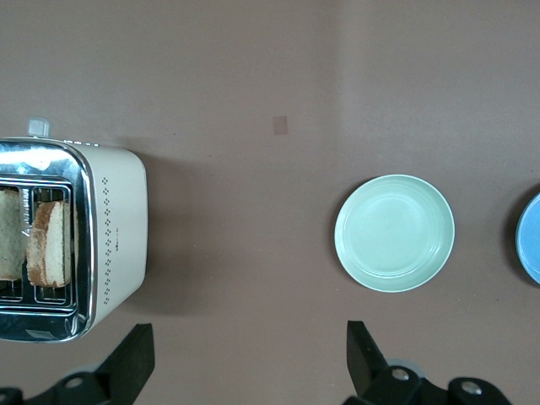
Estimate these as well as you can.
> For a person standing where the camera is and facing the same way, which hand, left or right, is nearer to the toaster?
Left.
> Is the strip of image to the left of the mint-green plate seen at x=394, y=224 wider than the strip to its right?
Yes.
